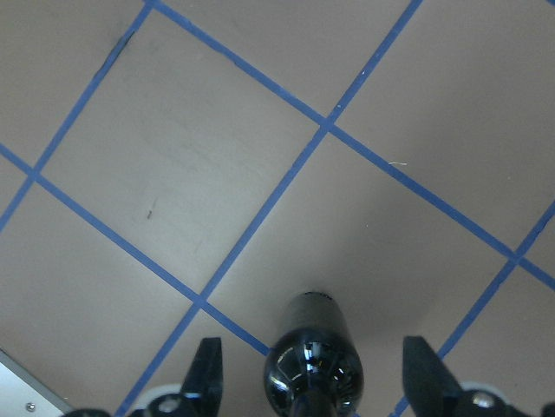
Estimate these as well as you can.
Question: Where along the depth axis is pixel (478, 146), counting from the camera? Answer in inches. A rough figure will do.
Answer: About 17 in.

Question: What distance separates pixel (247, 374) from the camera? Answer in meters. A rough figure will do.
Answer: About 0.44 m.

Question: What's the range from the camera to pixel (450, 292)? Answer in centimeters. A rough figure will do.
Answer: About 42 cm.

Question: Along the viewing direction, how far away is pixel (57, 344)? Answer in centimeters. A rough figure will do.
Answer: About 46 cm.

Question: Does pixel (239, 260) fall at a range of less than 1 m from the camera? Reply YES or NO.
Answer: YES.

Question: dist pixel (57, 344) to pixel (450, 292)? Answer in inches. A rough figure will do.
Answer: About 17 in.

